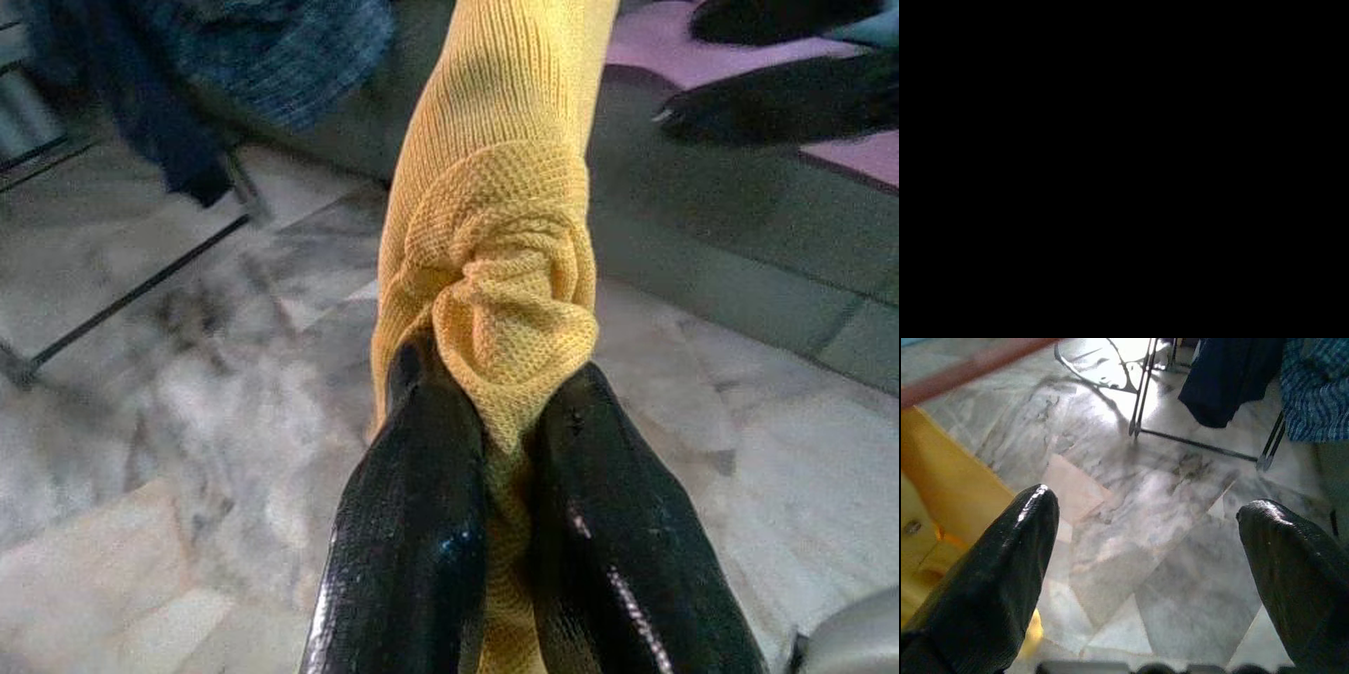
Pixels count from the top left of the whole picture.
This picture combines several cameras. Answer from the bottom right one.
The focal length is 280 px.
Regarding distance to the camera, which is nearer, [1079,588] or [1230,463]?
[1079,588]

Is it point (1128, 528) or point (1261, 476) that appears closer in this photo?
point (1128, 528)

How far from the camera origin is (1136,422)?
1.192 m

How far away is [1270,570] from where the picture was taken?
0.265ft

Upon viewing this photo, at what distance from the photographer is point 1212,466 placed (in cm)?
116.7

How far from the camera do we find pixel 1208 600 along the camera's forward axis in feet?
2.661

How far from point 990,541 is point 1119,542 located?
2.763 ft

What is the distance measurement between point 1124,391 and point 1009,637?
147.9 centimetres

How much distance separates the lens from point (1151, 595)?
803 mm

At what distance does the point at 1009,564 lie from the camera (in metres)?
0.064

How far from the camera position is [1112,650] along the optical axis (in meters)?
0.705

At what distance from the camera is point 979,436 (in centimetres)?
116.5

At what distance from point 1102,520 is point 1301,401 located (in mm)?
635

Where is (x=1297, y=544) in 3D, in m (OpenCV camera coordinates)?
(0.043, 0.010, 0.070)

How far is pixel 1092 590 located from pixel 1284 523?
2.538 feet

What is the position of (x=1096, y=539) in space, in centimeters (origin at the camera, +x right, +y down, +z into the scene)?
(-9.6, 11.3, 90.1)

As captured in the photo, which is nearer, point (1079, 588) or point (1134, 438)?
point (1079, 588)
